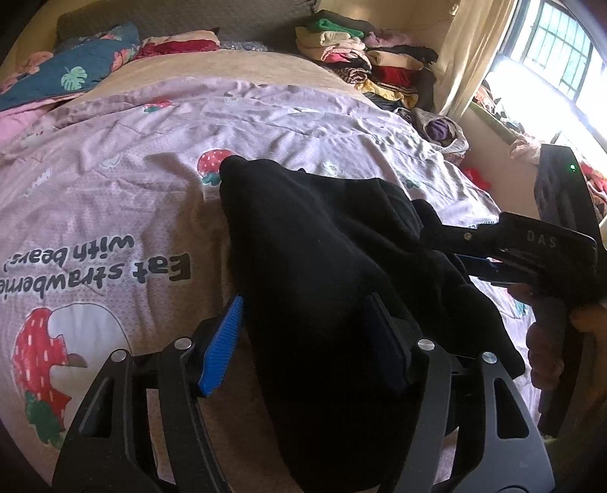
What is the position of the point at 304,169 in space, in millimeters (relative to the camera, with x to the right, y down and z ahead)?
(2, -90, 283)

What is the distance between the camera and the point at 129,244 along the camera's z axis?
0.158 metres

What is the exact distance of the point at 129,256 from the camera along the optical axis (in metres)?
0.152

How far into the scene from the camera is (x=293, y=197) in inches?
6.06

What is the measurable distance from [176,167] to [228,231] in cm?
11.1

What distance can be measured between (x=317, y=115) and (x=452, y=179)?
1.040 ft

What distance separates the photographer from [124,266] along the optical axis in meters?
0.146

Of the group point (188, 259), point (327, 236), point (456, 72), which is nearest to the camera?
point (327, 236)

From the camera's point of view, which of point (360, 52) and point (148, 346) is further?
point (360, 52)

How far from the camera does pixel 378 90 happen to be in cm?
126.5

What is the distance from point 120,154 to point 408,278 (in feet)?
1.106

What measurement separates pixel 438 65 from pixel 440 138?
72.8cm

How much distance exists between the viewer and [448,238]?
0.138 meters

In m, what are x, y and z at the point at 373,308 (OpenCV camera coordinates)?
(0.031, 0.030, 0.098)

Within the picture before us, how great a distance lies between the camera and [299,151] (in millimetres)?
309

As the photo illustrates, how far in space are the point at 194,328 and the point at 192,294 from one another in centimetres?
2.5

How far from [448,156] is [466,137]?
409mm

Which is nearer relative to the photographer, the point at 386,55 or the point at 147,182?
the point at 147,182

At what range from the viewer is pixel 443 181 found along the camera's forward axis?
388 mm

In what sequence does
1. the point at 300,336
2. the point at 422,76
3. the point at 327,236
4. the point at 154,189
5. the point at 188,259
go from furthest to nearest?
the point at 422,76 > the point at 154,189 > the point at 188,259 > the point at 327,236 > the point at 300,336

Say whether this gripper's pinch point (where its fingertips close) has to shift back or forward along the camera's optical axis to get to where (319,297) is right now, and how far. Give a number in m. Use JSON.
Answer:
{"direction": "back", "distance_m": 0.020}

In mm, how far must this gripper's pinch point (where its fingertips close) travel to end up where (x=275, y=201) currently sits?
66

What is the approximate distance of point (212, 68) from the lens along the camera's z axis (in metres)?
0.641

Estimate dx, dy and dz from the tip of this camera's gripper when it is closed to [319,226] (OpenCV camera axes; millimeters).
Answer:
(10, -44, 11)

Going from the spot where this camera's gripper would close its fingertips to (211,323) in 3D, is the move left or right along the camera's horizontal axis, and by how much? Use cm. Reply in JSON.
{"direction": "left", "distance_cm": 3.7}

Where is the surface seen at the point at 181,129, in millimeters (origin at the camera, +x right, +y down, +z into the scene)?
(-180, -165, 282)

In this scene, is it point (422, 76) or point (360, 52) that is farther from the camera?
point (422, 76)
